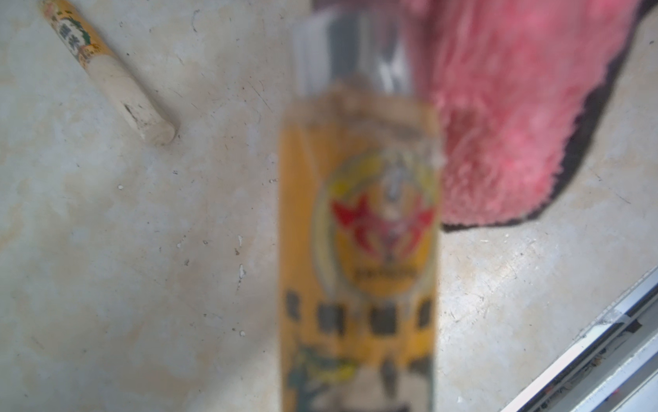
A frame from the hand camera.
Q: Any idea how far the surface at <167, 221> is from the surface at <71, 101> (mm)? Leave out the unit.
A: 118
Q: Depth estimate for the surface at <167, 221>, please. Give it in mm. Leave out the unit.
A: 204
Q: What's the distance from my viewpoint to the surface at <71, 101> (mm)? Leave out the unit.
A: 222
